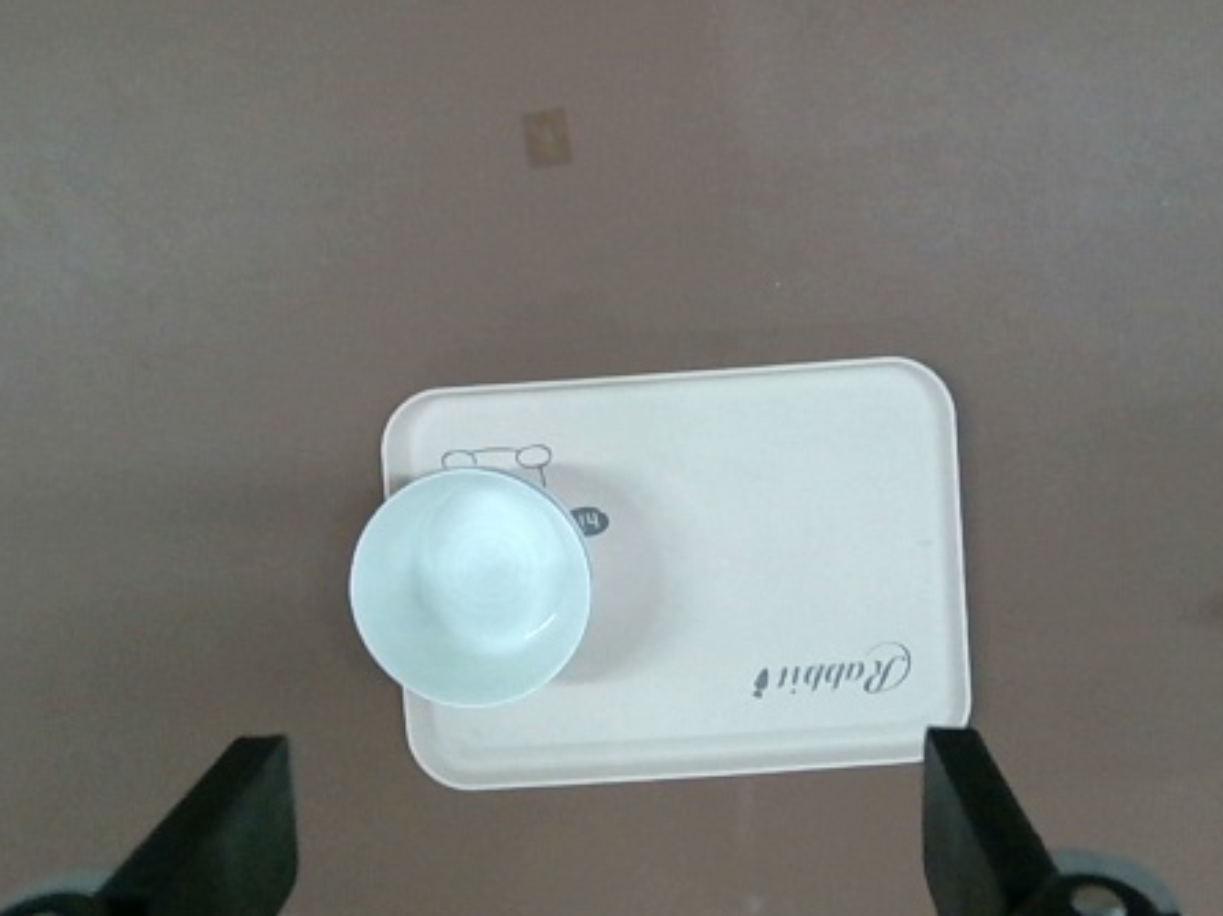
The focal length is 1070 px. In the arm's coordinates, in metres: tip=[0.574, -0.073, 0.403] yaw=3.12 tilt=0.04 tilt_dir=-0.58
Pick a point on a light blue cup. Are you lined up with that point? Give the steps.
Light blue cup: at (467, 577)
Where the gripper would land: (686, 412)
Gap right in the picture ≈ -0.117 m
Gap up in the picture ≈ -0.085 m
Picture right, in the arm's axes = (cos(yaw), sin(yaw)) = (cos(3.12), sin(3.12)) = (-1.000, 0.022)
Picture up, in the arm's axes = (-sin(yaw), cos(yaw)) = (-0.022, -1.000)
Move = gap right × picture right + gap up × picture up = -0.117 × (-1.000, 0.022) + (-0.085) × (-0.022, -1.000) = (0.119, 0.082) m
Target = tip + move = (0.574, -0.073) + (0.119, 0.082) = (0.693, 0.009) m
Distance to move = √(0.119² + 0.082²) = 0.145 m
Lined up (within 0.02 m)? 0.145 ≥ 0.02, so no
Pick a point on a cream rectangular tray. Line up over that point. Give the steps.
Cream rectangular tray: at (766, 514)
Where the gripper would land: (686, 412)
Gap right in the picture ≈ 0.042 m
Gap up in the picture ≈ -0.056 m
Picture right, in the arm's axes = (cos(yaw), sin(yaw)) = (cos(3.12), sin(3.12)) = (-1.000, 0.022)
Picture up, in the arm's axes = (-sin(yaw), cos(yaw)) = (-0.022, -1.000)
Move = gap right × picture right + gap up × picture up = 0.042 × (-1.000, 0.022) + (-0.056) × (-0.022, -1.000) = (-0.041, 0.057) m
Target = tip + move = (0.574, -0.073) + (-0.041, 0.057) = (0.533, -0.016) m
Distance to move = √((-0.041)² + 0.057²) = 0.070 m
Lined up before moving (within 0.02 m)? 0.070 ≥ 0.02, so no
